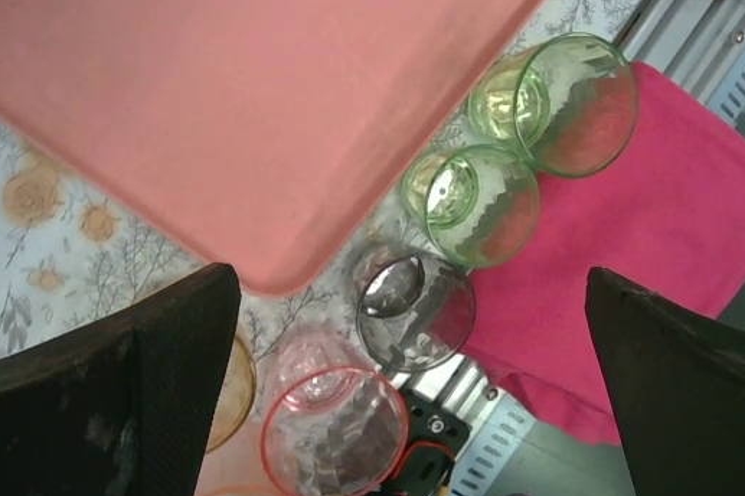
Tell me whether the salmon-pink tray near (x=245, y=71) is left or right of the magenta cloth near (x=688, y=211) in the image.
Left.
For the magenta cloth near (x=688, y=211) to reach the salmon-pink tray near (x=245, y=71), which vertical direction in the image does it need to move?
Up.
